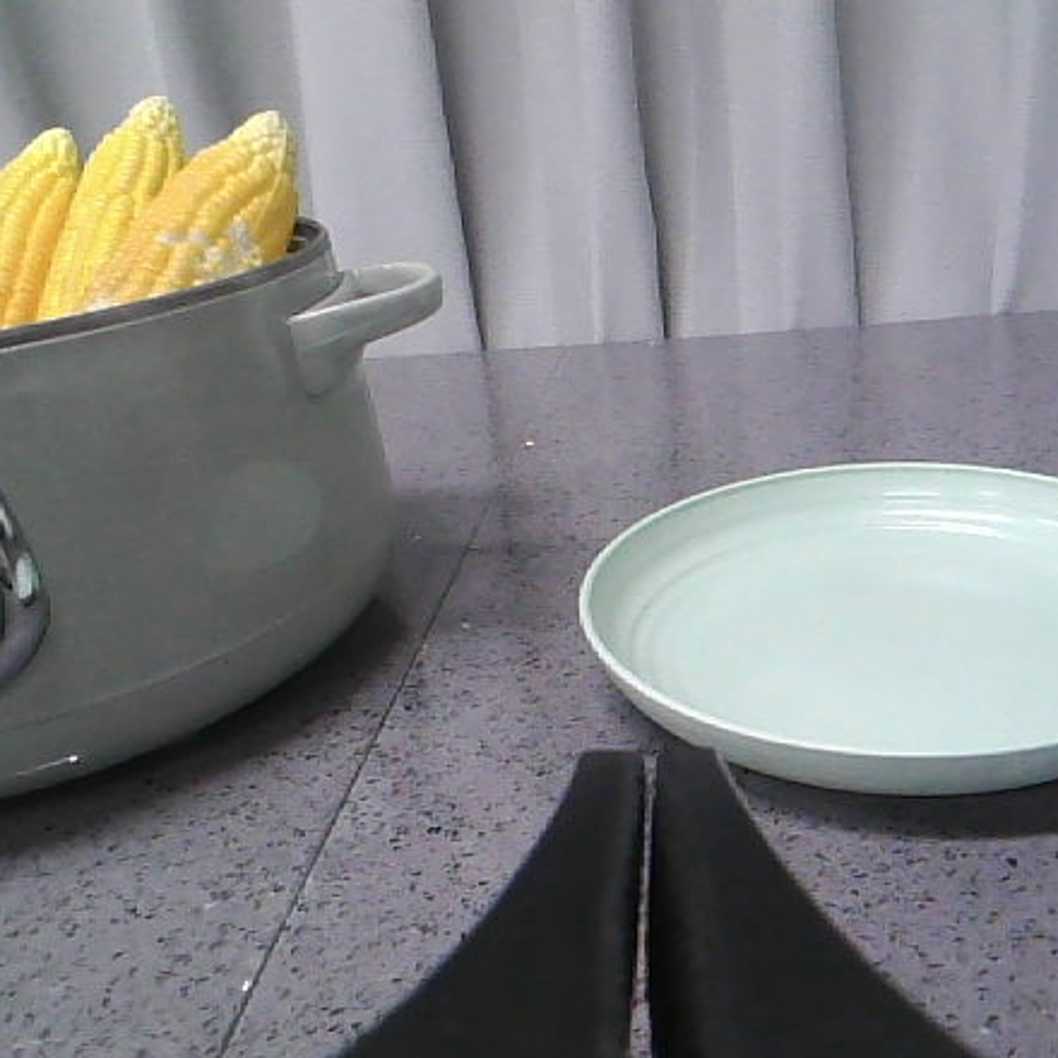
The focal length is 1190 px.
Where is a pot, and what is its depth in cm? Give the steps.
Position in the image: (135, 494)
Opposite edges: (88, 316), (214, 718)
Apparent size = √((214 − 88)² + (718 − 316)²) = 421 px
Actual size ≈ 11.8 cm
Distance = focal length × actual size ÷ apparent size = 1190 × 11.8 ÷ 421 = 33.4 cm
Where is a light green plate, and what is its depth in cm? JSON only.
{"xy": [847, 626], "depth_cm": 38.7}
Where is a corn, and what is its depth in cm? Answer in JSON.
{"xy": [135, 157], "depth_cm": 44.1}
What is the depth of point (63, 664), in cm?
31.0
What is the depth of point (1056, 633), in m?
0.371
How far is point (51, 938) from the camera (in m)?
0.292
